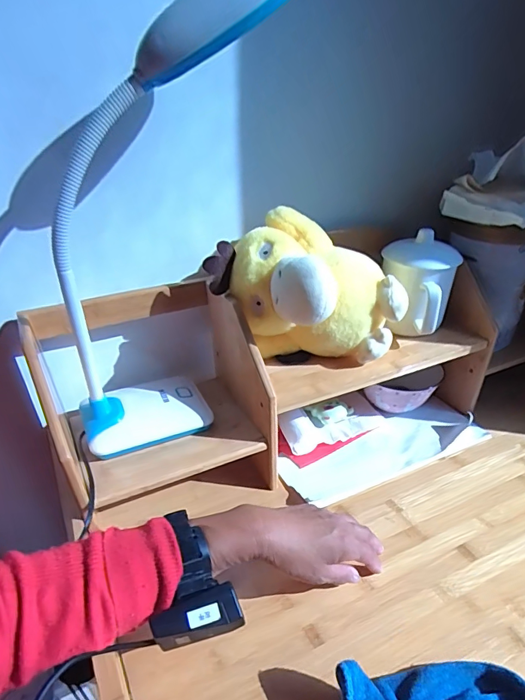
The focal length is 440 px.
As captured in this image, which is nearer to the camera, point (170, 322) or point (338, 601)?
point (338, 601)

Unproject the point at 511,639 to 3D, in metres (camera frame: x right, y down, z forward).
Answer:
(0.228, 0.266, 0.372)

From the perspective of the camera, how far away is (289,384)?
51.4cm

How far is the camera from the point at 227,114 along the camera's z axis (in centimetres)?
49.2

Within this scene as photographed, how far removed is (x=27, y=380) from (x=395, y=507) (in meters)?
0.47

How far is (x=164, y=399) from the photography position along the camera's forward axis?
526 mm

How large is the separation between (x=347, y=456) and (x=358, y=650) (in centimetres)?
25.6

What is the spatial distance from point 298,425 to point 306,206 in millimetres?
381

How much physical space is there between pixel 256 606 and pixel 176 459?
176 mm

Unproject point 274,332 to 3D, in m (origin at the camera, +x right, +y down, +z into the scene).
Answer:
(0.014, -0.017, 0.524)

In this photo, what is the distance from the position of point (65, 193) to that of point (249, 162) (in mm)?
231

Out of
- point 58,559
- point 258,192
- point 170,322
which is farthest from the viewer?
point 258,192

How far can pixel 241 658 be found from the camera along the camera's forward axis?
0.35m

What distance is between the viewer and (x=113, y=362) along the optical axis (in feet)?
1.89

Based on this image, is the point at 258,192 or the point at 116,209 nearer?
the point at 116,209

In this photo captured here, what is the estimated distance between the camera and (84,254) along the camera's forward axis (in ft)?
1.87

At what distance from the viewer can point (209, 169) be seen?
0.56m

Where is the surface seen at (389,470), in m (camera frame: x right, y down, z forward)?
(0.165, 0.159, 0.558)

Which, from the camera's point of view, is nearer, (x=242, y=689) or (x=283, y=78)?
(x=242, y=689)

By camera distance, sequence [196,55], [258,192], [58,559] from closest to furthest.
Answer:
1. [58,559]
2. [196,55]
3. [258,192]

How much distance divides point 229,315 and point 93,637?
0.34m

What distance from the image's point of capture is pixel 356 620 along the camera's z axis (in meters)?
0.39

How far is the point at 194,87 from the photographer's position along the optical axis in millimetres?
413
